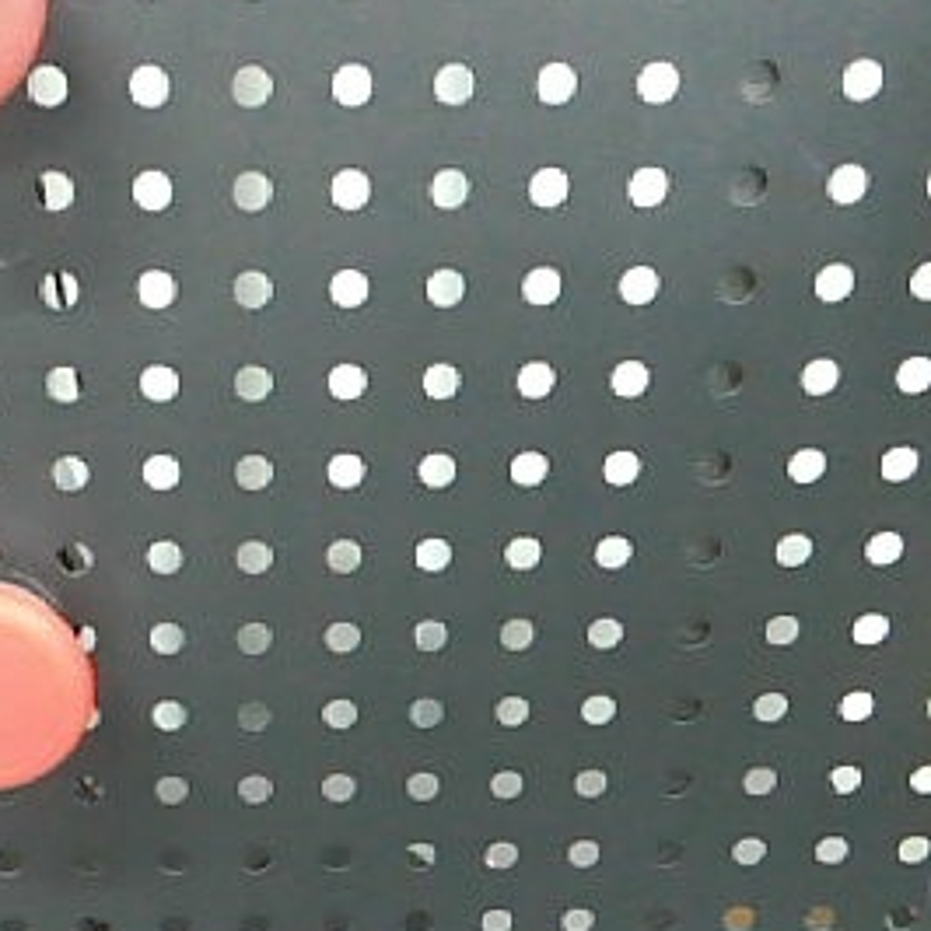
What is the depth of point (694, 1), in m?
0.265
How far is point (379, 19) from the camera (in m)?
0.265
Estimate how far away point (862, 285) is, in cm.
28.3
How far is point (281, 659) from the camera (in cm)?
31.2
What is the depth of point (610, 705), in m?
0.315
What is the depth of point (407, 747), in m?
0.320
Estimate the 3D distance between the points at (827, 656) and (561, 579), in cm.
5.3
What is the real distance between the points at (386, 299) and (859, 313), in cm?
7.9
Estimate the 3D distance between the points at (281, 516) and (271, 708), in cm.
3.8
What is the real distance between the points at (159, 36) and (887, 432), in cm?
13.8
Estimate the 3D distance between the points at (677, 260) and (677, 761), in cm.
9.3
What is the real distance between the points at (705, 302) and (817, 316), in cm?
1.9
